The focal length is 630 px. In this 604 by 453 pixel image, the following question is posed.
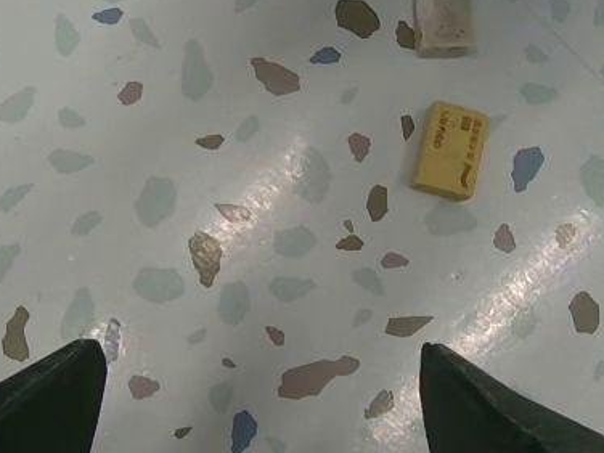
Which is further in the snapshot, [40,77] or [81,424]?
[40,77]

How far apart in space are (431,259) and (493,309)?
31mm

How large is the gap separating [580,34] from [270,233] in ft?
0.493

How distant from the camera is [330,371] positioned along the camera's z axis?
230 mm

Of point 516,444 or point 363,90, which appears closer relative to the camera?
point 516,444

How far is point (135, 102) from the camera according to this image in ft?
0.782

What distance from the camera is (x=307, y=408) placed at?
0.747 feet

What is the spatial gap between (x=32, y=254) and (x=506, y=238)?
0.179 metres

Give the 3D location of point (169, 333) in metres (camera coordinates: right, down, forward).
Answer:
(-0.049, 0.039, 0.228)

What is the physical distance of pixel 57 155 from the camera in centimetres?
23.3

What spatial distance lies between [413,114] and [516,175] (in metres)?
0.047

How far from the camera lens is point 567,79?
0.254 metres

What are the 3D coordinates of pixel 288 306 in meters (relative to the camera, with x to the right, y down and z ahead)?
(-0.005, 0.030, 0.232)

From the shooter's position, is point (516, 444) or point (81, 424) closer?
point (516, 444)

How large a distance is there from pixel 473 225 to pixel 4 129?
0.594 feet

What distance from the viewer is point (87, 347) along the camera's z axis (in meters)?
0.135

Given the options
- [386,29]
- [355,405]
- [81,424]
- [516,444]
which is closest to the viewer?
[516,444]

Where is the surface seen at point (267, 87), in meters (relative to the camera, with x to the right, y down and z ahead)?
(-0.013, -0.053, 0.243)

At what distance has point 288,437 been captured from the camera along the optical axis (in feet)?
0.740

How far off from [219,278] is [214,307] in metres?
0.011

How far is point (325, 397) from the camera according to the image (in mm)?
229

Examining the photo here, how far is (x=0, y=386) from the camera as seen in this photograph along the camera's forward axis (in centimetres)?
10.7

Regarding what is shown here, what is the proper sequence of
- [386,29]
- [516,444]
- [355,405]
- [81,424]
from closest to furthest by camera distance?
[516,444] → [81,424] → [355,405] → [386,29]
